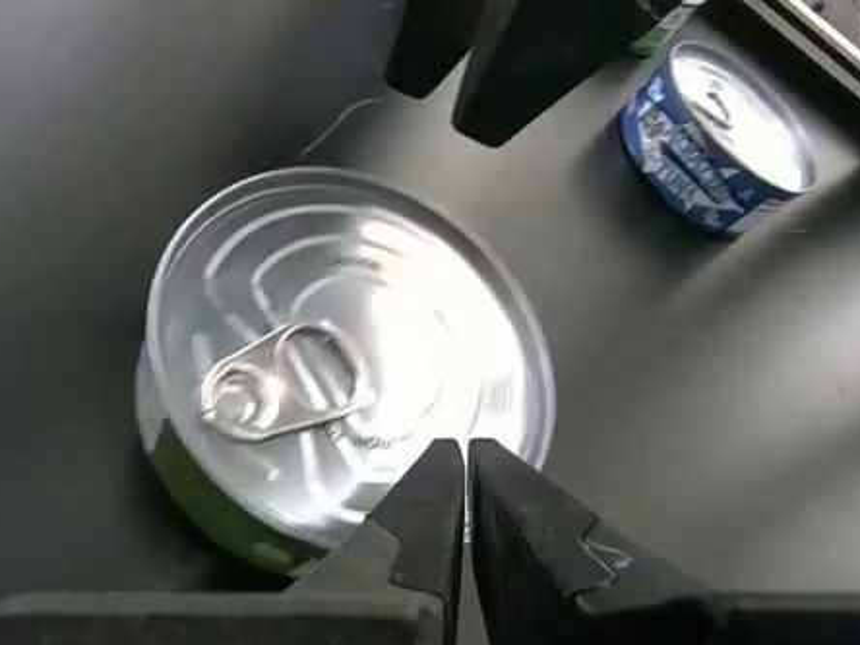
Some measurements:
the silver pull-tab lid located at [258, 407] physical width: 0.7 inches
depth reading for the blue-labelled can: 9.7 inches
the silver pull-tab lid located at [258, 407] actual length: 1.2 inches
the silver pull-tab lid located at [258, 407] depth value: 4.2 inches
